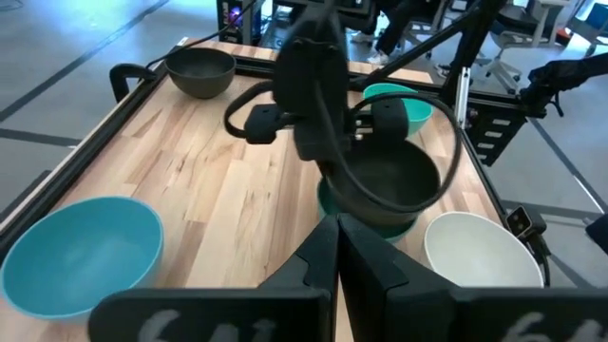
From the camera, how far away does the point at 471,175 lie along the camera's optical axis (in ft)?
2.04

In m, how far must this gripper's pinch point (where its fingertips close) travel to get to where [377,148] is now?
0.30

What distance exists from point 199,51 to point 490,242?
27.81 inches

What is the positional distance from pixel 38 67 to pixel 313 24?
292.5 centimetres

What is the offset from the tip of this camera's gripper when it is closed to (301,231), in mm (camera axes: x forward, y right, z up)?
(365, -18, -69)

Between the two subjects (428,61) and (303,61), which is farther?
(428,61)

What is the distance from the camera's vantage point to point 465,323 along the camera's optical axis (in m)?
0.04

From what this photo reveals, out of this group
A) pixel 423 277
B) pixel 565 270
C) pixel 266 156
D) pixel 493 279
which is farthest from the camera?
pixel 565 270

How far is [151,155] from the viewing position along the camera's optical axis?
21.64 inches

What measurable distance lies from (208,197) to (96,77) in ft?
7.81

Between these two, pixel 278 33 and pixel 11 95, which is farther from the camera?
pixel 278 33

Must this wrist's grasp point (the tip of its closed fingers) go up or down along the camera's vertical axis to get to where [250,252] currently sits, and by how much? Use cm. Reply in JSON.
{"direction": "down", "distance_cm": 9.2}

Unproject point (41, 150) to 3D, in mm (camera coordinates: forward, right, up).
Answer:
(1674, -1461, 128)

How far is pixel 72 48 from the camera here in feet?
8.26

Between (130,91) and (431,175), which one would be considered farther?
(130,91)

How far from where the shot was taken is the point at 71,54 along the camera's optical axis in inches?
96.62

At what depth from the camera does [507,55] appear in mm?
3222

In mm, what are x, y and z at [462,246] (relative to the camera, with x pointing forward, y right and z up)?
(455, 231, -108)

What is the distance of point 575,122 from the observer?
2.71 m

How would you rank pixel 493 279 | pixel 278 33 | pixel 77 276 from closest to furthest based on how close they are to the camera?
pixel 77 276, pixel 493 279, pixel 278 33

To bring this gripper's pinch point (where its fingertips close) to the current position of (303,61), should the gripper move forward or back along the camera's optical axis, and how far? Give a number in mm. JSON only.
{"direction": "forward", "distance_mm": 122}

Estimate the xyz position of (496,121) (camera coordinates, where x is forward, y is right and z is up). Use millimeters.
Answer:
(838, 520, 145)

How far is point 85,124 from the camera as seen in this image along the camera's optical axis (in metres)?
1.87

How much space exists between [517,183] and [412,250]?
6.318 ft

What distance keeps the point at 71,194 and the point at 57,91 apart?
2183 mm

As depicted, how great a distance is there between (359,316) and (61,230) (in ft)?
1.38

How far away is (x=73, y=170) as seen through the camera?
1.599ft
